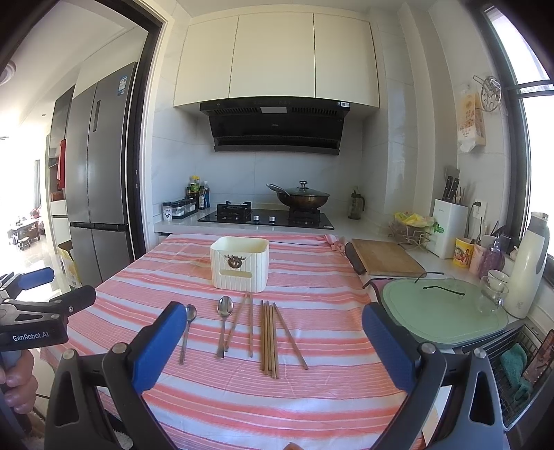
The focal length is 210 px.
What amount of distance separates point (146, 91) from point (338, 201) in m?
1.44

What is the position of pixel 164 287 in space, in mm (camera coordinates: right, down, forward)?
(-332, 147, 578)

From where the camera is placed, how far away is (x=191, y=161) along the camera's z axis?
1.43m

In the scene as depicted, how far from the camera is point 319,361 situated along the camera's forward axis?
1.165 ft

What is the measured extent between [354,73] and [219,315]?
1355 millimetres

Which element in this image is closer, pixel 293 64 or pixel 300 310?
pixel 300 310

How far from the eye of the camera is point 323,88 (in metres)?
0.94

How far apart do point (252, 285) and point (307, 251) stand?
1.251 feet

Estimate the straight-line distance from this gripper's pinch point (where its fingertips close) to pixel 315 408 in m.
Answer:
0.27

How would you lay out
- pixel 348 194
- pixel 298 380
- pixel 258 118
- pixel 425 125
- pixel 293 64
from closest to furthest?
pixel 298 380 → pixel 425 125 → pixel 293 64 → pixel 258 118 → pixel 348 194

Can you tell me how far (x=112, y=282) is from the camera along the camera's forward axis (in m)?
0.56

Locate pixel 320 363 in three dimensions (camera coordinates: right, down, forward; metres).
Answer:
(0.090, 0.238, 0.349)

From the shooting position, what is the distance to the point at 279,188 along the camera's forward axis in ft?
3.36

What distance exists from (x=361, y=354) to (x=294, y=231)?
72.8 cm

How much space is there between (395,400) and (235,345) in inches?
12.98

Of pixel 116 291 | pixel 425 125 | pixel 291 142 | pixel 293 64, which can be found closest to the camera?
pixel 116 291

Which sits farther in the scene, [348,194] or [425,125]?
[348,194]

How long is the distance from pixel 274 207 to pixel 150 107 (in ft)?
3.54

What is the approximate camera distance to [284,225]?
109.8 centimetres

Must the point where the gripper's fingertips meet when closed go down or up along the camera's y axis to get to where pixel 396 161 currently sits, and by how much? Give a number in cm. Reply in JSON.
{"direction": "up", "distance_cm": 43.8}

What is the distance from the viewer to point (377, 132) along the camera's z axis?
1.02m

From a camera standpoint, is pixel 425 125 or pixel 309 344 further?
pixel 425 125

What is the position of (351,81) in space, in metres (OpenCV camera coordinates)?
(0.448, -0.903, 0.905)

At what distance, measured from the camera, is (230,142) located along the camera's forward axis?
4.420ft

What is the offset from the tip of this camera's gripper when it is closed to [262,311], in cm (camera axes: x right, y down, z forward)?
(-2.9, 14.3, 38.2)

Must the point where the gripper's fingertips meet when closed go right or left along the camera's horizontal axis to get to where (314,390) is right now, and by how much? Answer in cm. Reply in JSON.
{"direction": "right", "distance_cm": 6.8}

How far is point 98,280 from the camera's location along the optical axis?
1.21 m
